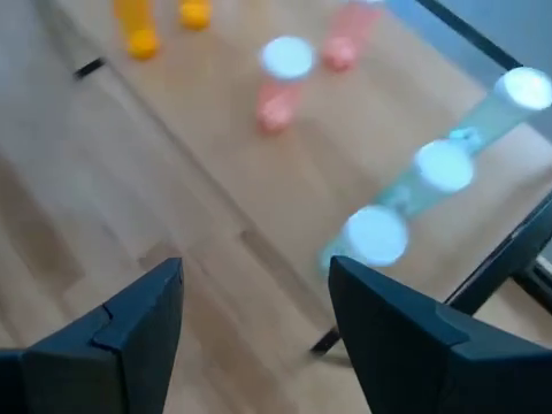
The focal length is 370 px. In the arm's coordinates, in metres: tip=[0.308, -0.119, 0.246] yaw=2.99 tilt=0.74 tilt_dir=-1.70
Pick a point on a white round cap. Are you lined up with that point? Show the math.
White round cap: at (286, 53)
Where the gripper would land if it went straight down: (242, 330)
Gap right in the image ~ 0.019 m
Gap up in the image ~ 0.125 m
Image right, in the arm's axes = (cos(yaw), sin(yaw)) = (cos(2.99), sin(2.99)) = (-0.989, 0.151)
Image up, in the arm's axes = (-sin(yaw), cos(yaw)) = (-0.151, -0.989)
Move = gap right * image right + gap up * image up = 0.019 * (-0.989, 0.151) + 0.125 * (-0.151, -0.989) = (-0.038, -0.121) m
New position = tip + move = (0.308, -0.119) + (-0.038, -0.121) = (0.270, -0.240) m
Length of the move = sqrt((-0.038)**2 + (-0.121)**2) = 0.127 m
Lined up (within 0.02 m)? 0.127 >= 0.02, so no
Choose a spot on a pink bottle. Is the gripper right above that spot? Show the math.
Pink bottle: at (346, 17)
Where the gripper would land if it went straight down: (242, 330)
Gap right in the image ~ 0.060 m
Gap up in the image ~ 0.169 m
Image right, in the arm's axes = (cos(yaw), sin(yaw)) = (cos(2.99), sin(2.99)) = (-0.989, 0.151)
Image up, in the arm's axes = (-sin(yaw), cos(yaw)) = (-0.151, -0.989)
Move = gap right * image right + gap up * image up = 0.060 * (-0.989, 0.151) + 0.169 * (-0.151, -0.989) = (-0.085, -0.158) m
New position = tip + move = (0.308, -0.119) + (-0.085, -0.158) = (0.223, -0.277) m
Length of the move = sqrt((-0.085)**2 + (-0.158)**2) = 0.179 m
Lined up (within 0.02 m)? 0.179 >= 0.02, so no
